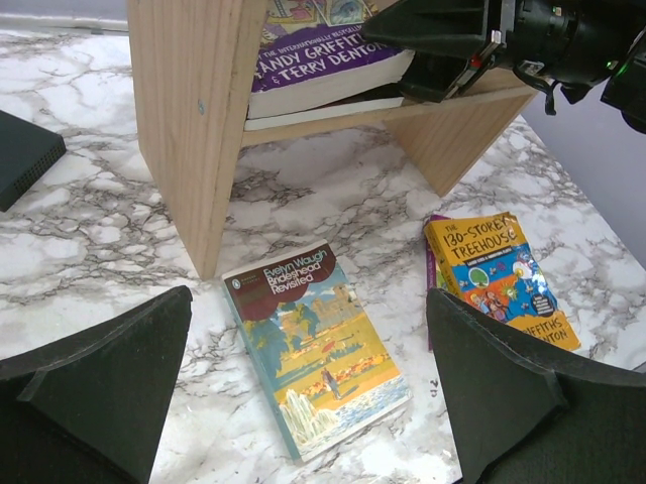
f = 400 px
If the image were spun a whole turn in its own plane, would the purple book at (313, 40) lie to the right or left of the yellow book at (490, 267)? left
Between saying the yellow book at (490, 267) is on the photo's right and saying it is on the photo's left, which is accurate, the first or the second? the first
A helper must lay a rope straight from the camera to one object. Which requires the shortest rope, the purple book at (313, 40) or the yellow book at (490, 267)? the purple book
